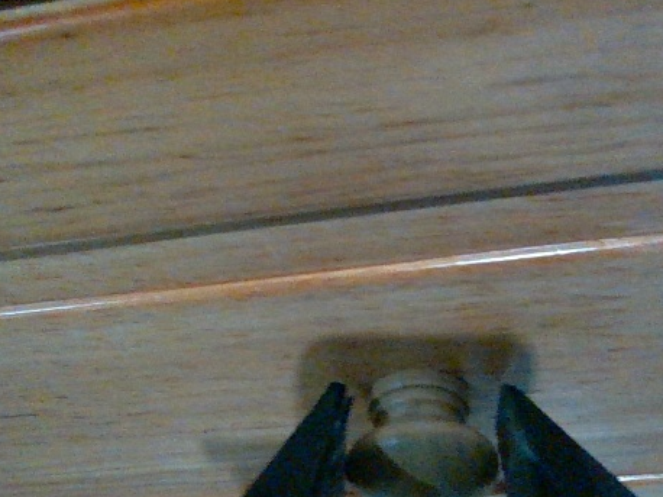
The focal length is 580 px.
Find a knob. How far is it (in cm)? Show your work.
Position in the image: (420, 457)
Endpoints: (353, 444), (491, 444)
Size in the image = 491 - 353 = 138 px
Physical size ≈ 2.2 cm
Distance from the camera = focal length · physical size / size in the image = 580 · 2.2 / 138 = 9.2 cm
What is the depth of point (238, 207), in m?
0.079
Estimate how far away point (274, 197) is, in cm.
7.8
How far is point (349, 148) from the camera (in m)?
0.073
